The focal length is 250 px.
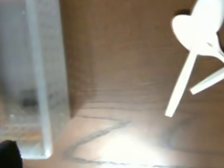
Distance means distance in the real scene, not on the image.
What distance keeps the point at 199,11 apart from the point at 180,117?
0.136 meters

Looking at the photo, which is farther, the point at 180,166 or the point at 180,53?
the point at 180,166

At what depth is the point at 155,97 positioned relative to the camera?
1.089 ft

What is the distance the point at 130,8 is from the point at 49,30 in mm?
106

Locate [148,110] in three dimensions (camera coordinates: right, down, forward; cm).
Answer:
(4.9, 3.5, 33.7)

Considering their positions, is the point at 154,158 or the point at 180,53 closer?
the point at 180,53

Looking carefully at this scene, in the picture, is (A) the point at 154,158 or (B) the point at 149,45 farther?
(A) the point at 154,158

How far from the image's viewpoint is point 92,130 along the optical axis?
0.360m

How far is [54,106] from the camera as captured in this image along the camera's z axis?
30.6 centimetres

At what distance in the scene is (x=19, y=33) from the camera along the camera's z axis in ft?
1.161

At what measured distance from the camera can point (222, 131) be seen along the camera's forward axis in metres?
0.320

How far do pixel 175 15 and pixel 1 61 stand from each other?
0.250 metres

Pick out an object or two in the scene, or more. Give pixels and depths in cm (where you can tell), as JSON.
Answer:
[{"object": "clear container", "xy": [54, 45]}, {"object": "crossed spoons", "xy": [214, 51], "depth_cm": 30.4}]

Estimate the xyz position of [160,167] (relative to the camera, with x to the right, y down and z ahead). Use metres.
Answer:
(0.066, 0.113, 0.347)

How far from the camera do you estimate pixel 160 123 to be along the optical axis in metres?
0.337

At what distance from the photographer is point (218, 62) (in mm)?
306

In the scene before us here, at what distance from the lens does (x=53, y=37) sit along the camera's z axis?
321mm

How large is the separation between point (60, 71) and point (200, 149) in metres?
0.210
